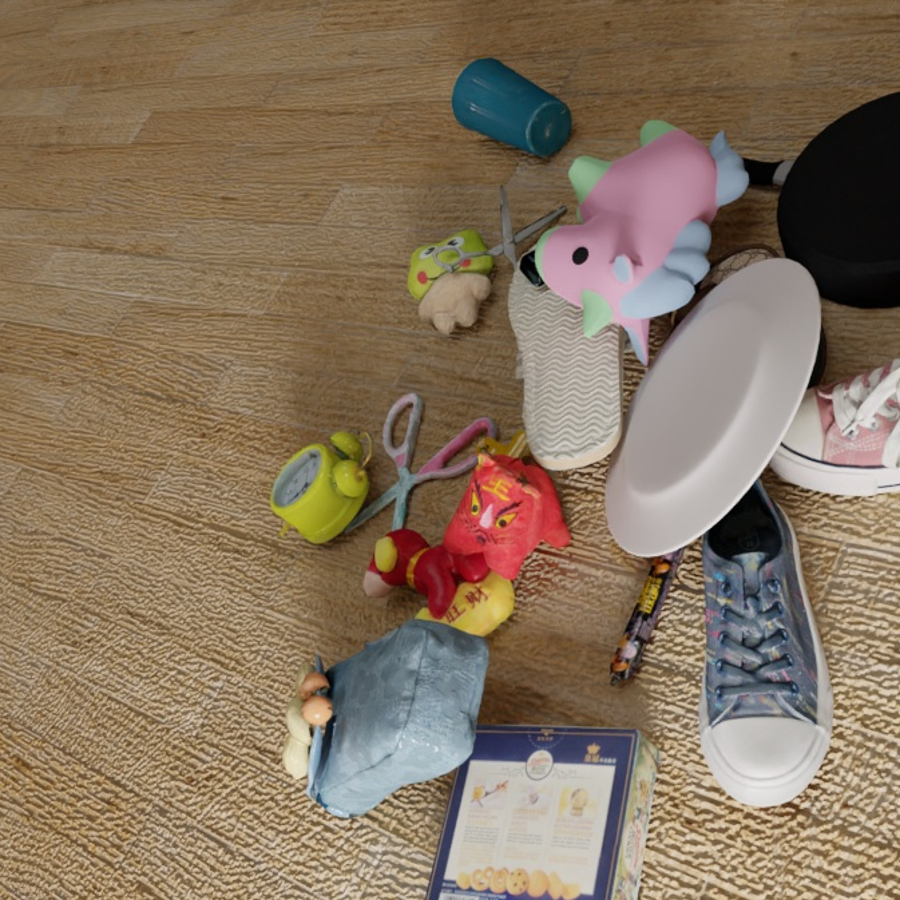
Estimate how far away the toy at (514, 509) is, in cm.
96.8
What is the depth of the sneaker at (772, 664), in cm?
80.7
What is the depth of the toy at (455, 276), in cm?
119.2
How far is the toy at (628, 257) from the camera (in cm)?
100.7
